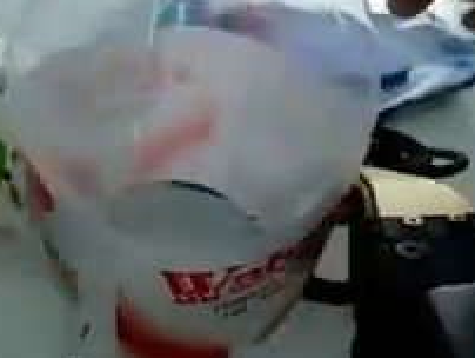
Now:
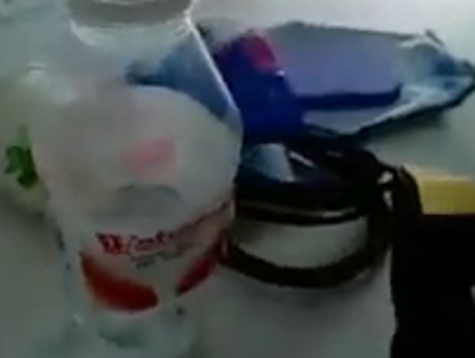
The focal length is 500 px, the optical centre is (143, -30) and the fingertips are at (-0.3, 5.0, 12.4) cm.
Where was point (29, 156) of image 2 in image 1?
out of view
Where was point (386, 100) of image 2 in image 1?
[395, 82]
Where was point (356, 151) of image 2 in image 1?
[389, 134]
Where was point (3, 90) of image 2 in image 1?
out of view
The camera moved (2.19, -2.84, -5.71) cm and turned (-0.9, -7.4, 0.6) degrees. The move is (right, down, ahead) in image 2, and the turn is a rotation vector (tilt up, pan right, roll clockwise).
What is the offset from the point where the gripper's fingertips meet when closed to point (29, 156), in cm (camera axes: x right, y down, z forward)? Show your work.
Same point in image 1: out of view, so can't triangulate
Estimated depth ≈ 21.6 cm
Right of the camera ≈ -5.3 cm
Down from the camera ≈ 8.6 cm
From the fingertips = (right, down, depth) - fingertips = (-5.3, 8.6, 21.6) - (-0.3, 5.0, 12.4) = (-5.0, 3.6, 9.2) cm
Between the fingers? no
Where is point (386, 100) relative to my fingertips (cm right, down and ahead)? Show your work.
Same point in image 1: (395, 82)
Lens distortion: large, but it has little effect on this depth
Corrected for the turn = (395, 82) rotated by (0.9, 7.4, -0.6) degrees = (482, 79)
Parallax in x = 482 - 386 = 96 px
Pixels from centre = 482 - 143 = 339 px
Depth = (focal length · move right - pixels from centre · move ahead) / parallax = (500 · 2.19 - 339 · (-5.71)) / 96 = (1095 - (-1935.69)) / 96 = 3030.69 / 96 = 31.6 cm
Right of the camera ≈ 17.2 cm
Down from the camera ≈ 9.2 cm
From the fingertips = (right, down, depth) - fingertips = (17.2, 9.2, 31.6) - (-0.3, 5.0, 12.4) = (17.5, 4.2, 19.2) cm
Between the fingers? no
